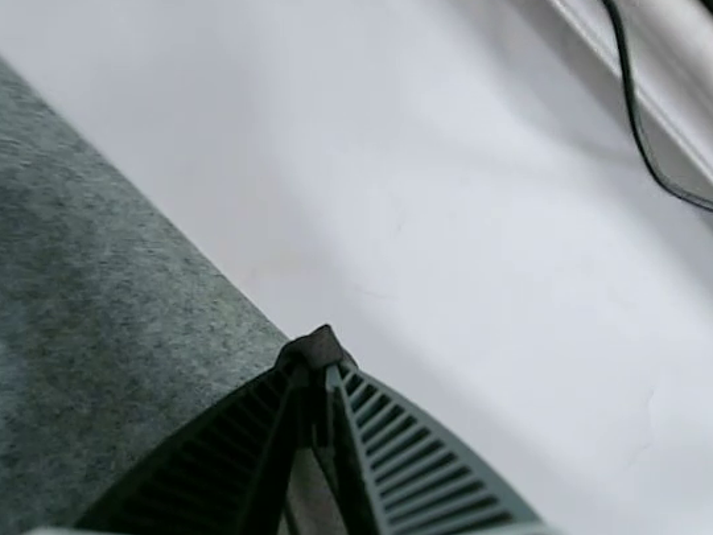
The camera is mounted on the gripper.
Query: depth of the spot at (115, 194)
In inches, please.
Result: 12.5 in.
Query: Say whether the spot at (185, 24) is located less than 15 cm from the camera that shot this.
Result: No.
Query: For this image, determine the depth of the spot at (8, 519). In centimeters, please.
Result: 22.7 cm.
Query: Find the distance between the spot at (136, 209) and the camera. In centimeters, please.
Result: 32.0 cm.
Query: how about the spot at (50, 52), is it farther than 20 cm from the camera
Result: Yes.
